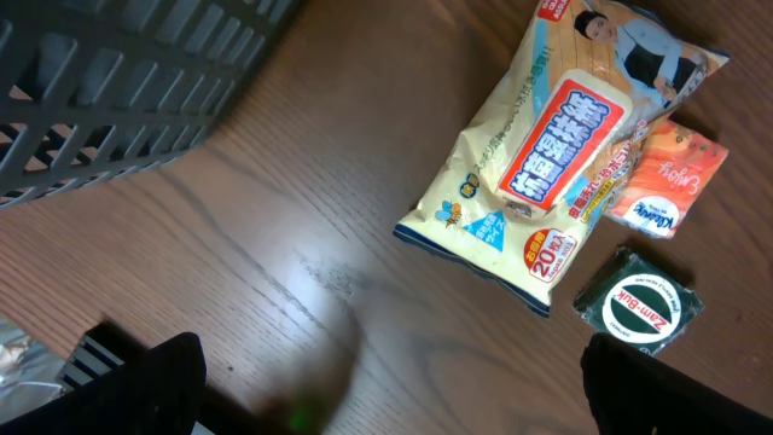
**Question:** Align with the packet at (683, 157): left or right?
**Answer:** Right, I think.

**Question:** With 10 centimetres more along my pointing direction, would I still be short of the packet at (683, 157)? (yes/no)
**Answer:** yes

